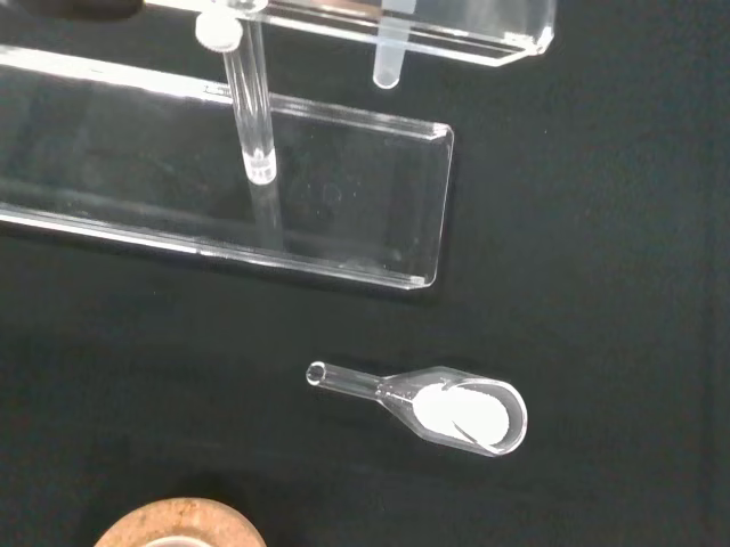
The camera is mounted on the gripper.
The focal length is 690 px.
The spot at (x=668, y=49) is 0 millimeters above the table.
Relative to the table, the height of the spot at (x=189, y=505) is 27 millimeters.
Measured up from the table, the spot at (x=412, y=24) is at 182 millimeters.
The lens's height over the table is 342 millimeters.
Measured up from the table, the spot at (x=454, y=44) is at 180 millimeters.
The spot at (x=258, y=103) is 77 millimeters above the table.
